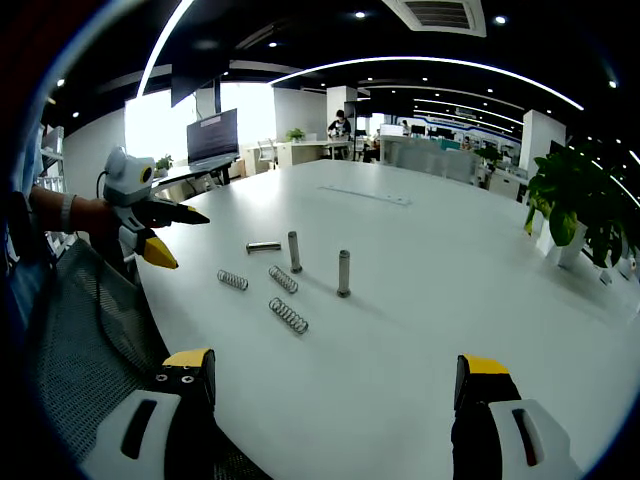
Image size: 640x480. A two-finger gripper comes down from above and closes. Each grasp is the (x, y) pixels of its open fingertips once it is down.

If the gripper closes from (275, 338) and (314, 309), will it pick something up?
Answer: Yes

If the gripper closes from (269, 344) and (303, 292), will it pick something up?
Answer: No

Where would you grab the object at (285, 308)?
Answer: [[268, 297], [313, 338]]

